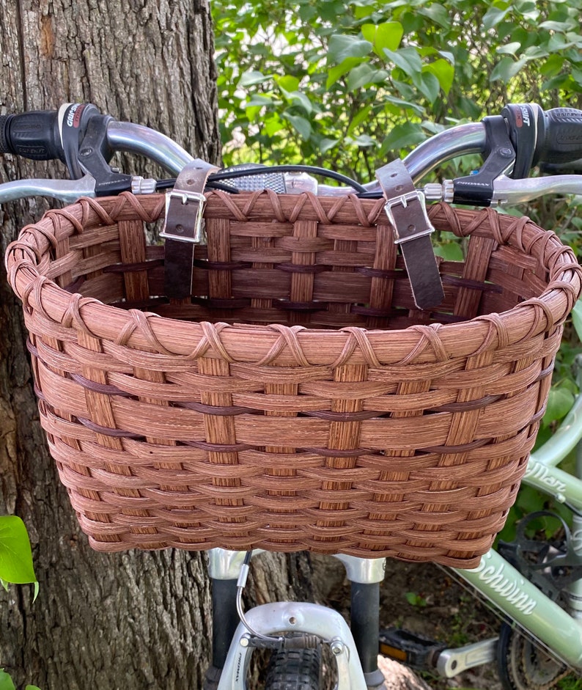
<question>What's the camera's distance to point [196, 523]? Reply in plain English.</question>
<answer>Estimated at 71.0 centimetres.</answer>
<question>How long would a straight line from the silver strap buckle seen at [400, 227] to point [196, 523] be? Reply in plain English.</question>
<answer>About 25.9 centimetres.</answer>
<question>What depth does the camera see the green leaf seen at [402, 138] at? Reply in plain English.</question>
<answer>About 105.1 centimetres.</answer>
